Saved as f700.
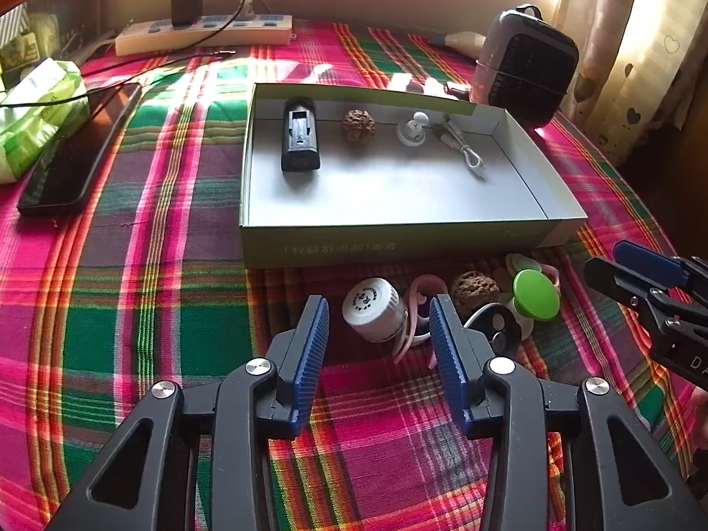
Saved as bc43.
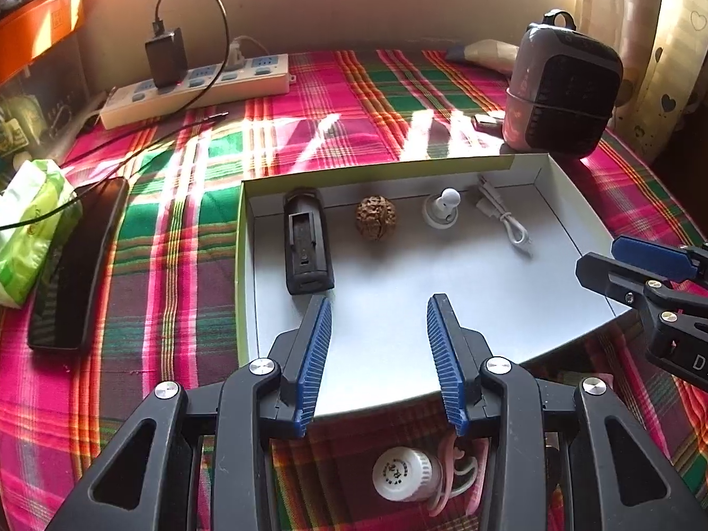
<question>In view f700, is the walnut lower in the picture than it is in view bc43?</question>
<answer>no</answer>
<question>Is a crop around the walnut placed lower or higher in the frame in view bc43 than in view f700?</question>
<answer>lower</answer>
